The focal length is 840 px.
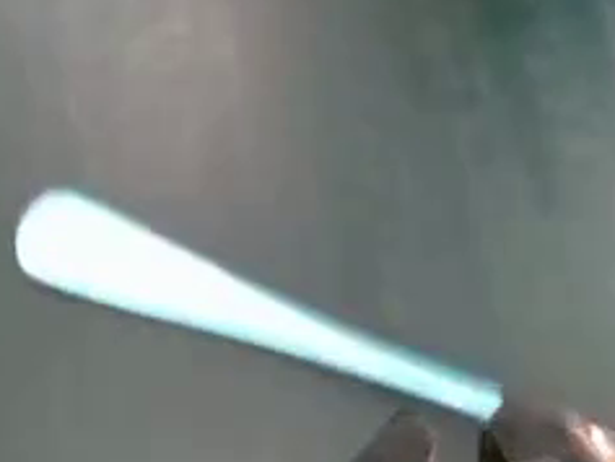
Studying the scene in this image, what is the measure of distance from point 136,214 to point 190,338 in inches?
1.31

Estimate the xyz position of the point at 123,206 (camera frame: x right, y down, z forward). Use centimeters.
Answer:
(-4.2, -0.5, 20.1)

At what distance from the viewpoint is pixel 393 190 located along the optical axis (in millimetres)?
198

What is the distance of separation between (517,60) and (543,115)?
17mm

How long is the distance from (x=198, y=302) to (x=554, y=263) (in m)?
0.08

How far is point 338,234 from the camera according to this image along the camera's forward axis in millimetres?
194

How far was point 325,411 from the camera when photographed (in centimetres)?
17.7

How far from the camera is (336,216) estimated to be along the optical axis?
19.6cm

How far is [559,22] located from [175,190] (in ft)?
0.34

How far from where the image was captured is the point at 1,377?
0.18 meters

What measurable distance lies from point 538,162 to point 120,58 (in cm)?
10.5

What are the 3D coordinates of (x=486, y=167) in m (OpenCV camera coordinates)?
(0.043, -0.015, 0.199)

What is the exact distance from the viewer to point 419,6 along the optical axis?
0.22m

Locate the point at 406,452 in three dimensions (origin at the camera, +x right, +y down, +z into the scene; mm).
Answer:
(11, 24, 88)

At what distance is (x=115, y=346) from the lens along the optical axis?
0.612 feet

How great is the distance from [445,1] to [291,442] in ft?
0.39

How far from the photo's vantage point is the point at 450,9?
219 mm

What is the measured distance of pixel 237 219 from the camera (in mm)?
198
